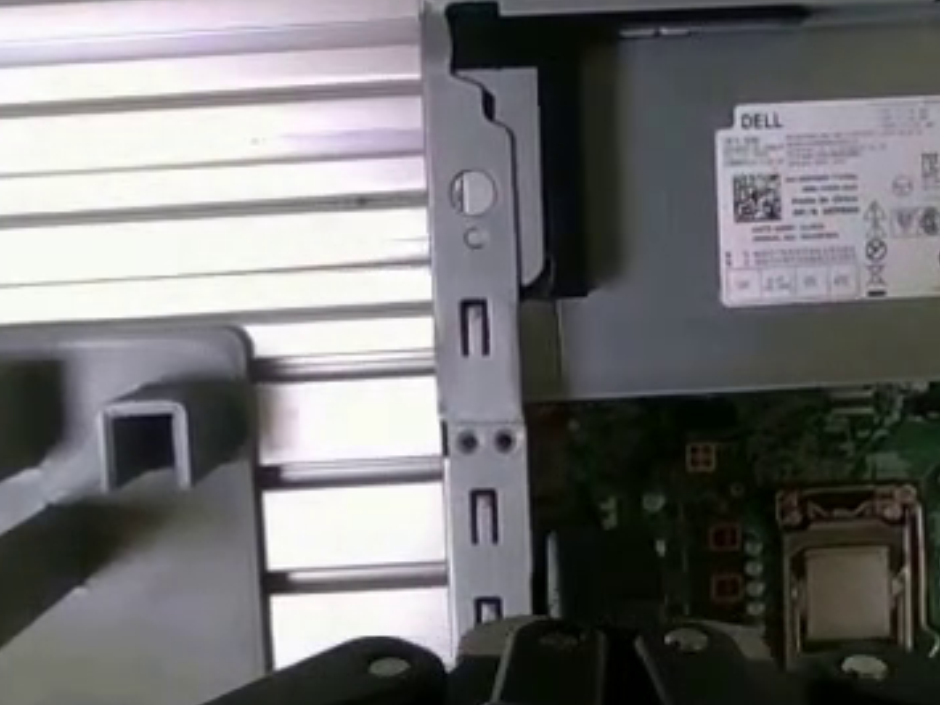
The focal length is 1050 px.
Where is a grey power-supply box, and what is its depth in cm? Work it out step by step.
Pixel: (861, 213)
Opposite edges: (828, 22), (843, 382)
Apparent size = sqrt((843 - 828)^2 + (382 - 22)^2) = 360 px
True size: about 7.7 cm
Depth = focal length * true size / apparent size = 1050 * 7.7 / 360 = 22.5 cm
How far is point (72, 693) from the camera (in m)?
0.379
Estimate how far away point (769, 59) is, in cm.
22.1
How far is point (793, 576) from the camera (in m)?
0.368
